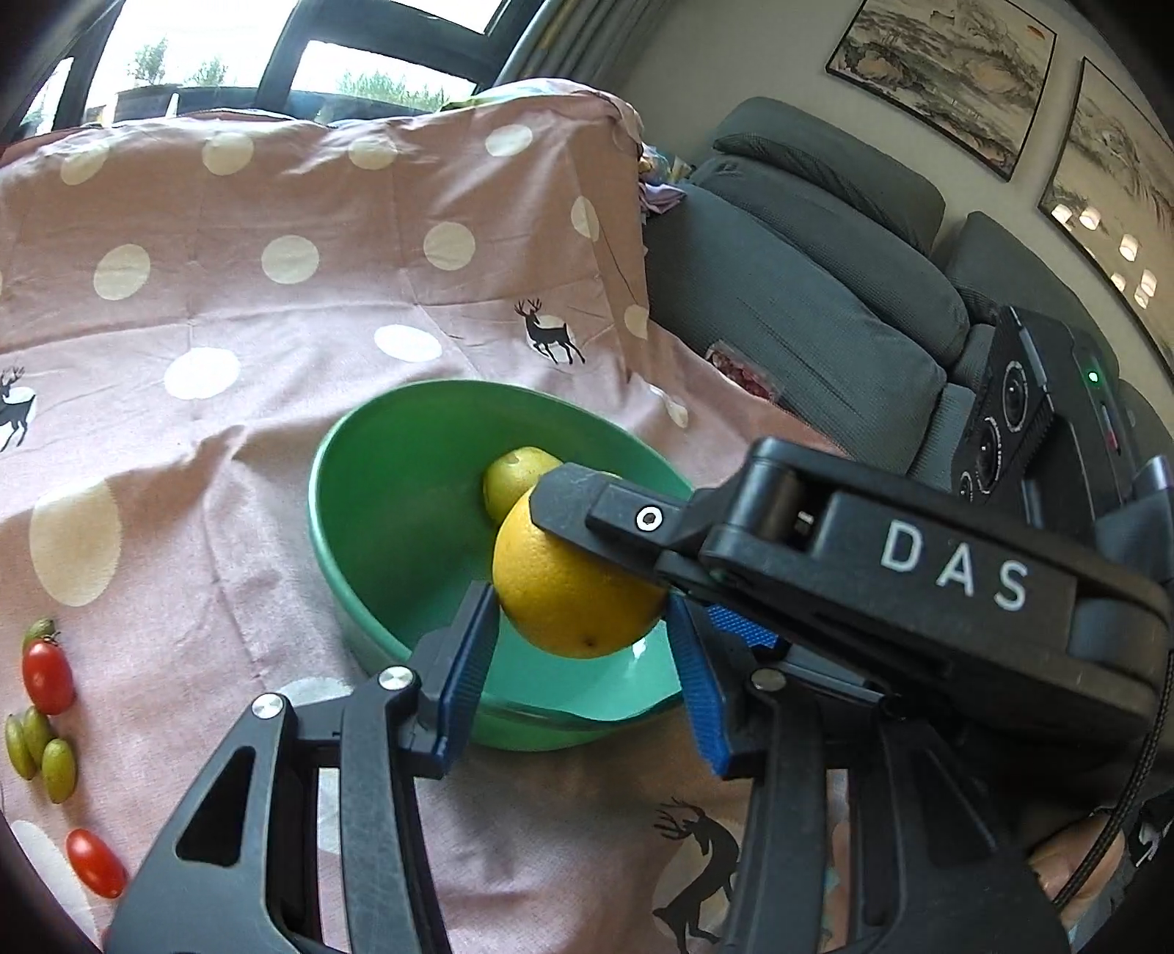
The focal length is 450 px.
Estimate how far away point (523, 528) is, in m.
0.112
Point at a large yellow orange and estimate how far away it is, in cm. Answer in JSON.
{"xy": [572, 588], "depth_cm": 10.4}
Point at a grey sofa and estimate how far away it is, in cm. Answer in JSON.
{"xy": [806, 294], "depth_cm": 65.4}
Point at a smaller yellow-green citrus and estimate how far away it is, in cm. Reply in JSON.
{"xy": [513, 470], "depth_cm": 24.9}
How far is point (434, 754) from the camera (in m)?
0.063
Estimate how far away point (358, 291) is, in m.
0.402
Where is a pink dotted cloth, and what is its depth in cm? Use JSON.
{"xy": [220, 331], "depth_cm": 27.7}
